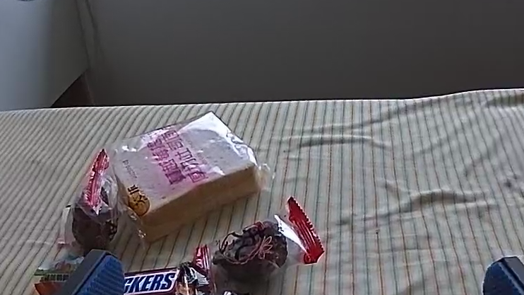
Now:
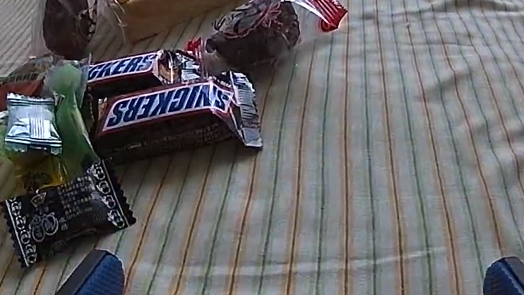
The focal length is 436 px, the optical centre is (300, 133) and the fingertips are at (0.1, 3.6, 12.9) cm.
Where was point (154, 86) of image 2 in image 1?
out of view
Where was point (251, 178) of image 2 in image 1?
out of view
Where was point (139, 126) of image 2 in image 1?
out of view
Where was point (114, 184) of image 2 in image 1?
out of view
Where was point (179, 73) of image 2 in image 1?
[193, 291]
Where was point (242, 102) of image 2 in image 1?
out of view
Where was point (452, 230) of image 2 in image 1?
out of view
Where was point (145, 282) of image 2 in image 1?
out of view
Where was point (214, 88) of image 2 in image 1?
out of view
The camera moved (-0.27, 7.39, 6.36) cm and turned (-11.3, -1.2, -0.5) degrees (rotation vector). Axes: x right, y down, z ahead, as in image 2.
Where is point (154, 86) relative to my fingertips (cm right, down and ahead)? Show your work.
Same point in image 1: out of view, so can't triangulate
Estimated depth ~ 19.9 cm
Right of the camera ~ -7.0 cm
Down from the camera ~ -2.2 cm
Offset = (right, down, depth) - fingertips = (-7.0, -2.2, 19.9) - (0.1, 3.6, 12.9) = (-7.1, -5.8, 7.0) cm
Between the fingers? no
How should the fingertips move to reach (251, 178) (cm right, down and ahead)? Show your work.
Same point in image 1: out of view, so can't triangulate
Estimated depth ~ 16.9 cm
Right of the camera = (x - centre x) * depth / focal length = (251 - 300) * 16.9 / 436 = -1.9 cm
Down from the camera = (y - centre y) * depth / focal length = (178 - 133) * 16.9 / 436 = 1.7 cm
Offset = (right, down, depth) - fingertips = (-1.9, 1.7, 16.9) - (0.1, 3.6, 12.9) = (-2.0, -1.9, 4.0) cm
Between the fingers? no
